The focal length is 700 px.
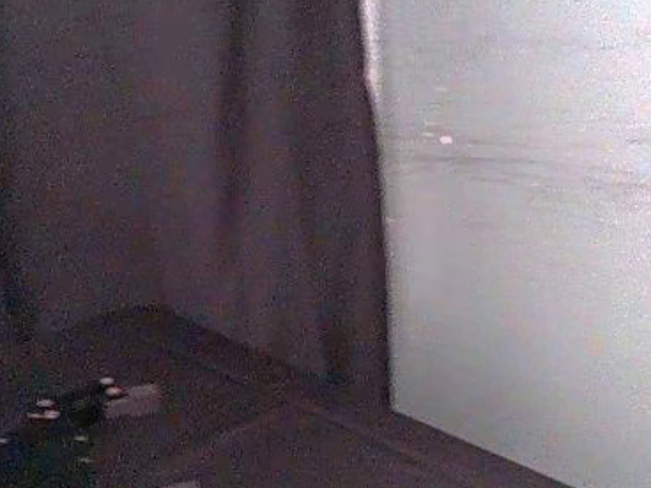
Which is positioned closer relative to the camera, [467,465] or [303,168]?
[467,465]

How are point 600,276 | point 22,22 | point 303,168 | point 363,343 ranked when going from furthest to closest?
point 363,343 > point 303,168 > point 600,276 > point 22,22

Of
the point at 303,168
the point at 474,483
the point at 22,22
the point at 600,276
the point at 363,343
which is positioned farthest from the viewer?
the point at 363,343

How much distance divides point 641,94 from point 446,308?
0.347 meters

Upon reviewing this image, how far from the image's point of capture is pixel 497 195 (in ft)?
2.731

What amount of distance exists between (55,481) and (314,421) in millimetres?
283

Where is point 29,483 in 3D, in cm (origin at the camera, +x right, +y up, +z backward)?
(-15.6, -12.7, -34.7)

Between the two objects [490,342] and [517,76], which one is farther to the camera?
[490,342]

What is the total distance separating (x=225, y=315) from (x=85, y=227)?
223 mm

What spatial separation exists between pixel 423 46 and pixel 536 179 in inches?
8.07

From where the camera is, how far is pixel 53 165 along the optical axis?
0.768m

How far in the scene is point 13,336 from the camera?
2.574 feet

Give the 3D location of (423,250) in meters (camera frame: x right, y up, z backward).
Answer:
(0.125, -0.009, -0.924)

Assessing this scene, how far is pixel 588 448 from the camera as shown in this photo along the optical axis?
0.839 metres

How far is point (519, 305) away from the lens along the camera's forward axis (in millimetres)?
849

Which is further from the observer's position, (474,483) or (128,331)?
(128,331)

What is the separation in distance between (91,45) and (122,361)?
1.149 feet

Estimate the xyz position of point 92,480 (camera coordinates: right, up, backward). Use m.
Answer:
(-0.126, -0.128, -0.360)

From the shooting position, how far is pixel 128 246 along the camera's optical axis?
33.39 inches

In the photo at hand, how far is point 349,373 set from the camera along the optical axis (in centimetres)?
98.6

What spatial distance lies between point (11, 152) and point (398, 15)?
47.9 centimetres

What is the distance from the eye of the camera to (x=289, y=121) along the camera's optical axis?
0.876m

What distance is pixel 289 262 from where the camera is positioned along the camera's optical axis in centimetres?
93.4
